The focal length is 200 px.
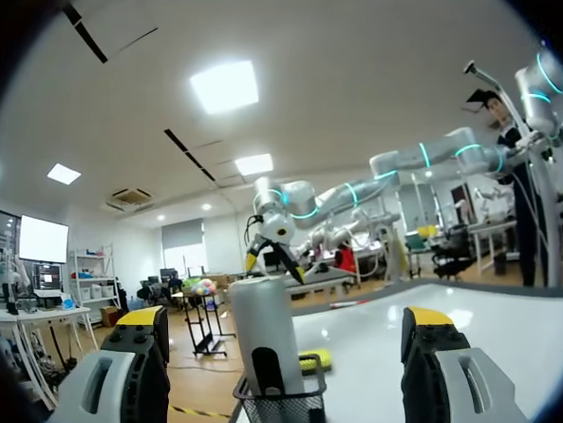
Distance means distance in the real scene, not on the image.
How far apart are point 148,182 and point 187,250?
8.037ft

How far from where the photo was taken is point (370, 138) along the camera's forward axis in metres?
3.054

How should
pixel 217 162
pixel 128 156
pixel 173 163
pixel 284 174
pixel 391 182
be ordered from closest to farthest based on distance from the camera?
pixel 391 182, pixel 128 156, pixel 173 163, pixel 217 162, pixel 284 174

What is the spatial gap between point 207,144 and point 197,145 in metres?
0.138

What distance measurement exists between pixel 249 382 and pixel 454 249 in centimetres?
255.2

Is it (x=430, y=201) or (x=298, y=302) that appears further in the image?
(x=430, y=201)

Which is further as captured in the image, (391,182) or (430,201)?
(430,201)

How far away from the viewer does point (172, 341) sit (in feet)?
6.996

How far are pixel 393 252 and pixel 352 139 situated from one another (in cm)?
198.4

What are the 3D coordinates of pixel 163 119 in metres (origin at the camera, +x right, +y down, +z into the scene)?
(-1.350, -1.076, 1.847)

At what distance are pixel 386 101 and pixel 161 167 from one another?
3466mm

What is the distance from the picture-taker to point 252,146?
2.926 metres

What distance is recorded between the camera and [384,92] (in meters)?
1.985

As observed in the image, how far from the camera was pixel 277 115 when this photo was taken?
2.323 m

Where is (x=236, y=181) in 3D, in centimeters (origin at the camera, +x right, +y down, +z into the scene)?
(-90.2, -62.0, 398.0)

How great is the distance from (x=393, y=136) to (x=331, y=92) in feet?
5.602

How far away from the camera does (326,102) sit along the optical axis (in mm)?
2184

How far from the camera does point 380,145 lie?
10.855ft

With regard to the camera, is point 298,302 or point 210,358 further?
point 298,302

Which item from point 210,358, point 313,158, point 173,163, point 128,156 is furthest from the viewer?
point 313,158

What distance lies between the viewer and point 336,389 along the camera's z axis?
198mm

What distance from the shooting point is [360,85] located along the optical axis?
1881 millimetres

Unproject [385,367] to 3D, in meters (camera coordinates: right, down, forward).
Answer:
(0.166, 0.246, 0.216)
